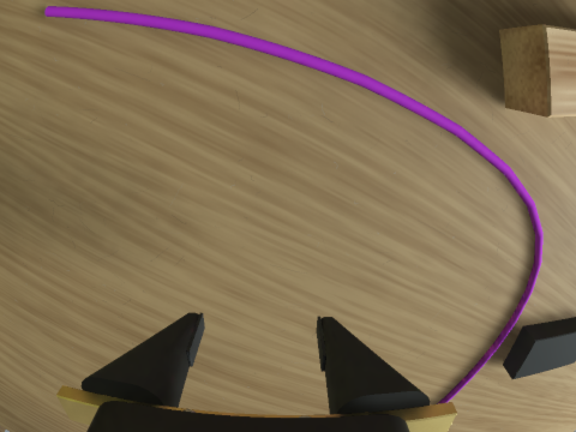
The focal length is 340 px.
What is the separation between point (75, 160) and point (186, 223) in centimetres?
7.7

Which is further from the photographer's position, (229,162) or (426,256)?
(426,256)

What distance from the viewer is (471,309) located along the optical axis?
0.22 meters

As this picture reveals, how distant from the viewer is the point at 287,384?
0.24 m

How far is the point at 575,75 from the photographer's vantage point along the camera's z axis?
11.7cm

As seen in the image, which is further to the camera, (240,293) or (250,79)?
(240,293)

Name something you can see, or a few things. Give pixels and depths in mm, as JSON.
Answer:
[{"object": "block", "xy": [575, 72], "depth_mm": 117}, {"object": "box", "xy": [547, 346], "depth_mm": 215}]

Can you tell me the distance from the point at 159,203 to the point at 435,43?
0.566ft

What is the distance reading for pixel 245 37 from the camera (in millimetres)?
144

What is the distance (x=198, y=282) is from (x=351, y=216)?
0.325 ft

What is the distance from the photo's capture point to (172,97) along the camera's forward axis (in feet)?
0.52

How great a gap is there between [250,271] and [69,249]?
12.1 centimetres

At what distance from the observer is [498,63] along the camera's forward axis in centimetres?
15.4

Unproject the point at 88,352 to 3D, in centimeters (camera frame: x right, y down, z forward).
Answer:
(-15.9, 10.9, 22.5)

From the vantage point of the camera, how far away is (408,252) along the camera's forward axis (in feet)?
0.65

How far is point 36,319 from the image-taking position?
0.21 m

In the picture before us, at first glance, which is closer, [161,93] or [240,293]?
[161,93]

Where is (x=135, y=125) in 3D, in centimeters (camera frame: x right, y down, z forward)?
(-8.1, -4.8, 16.3)
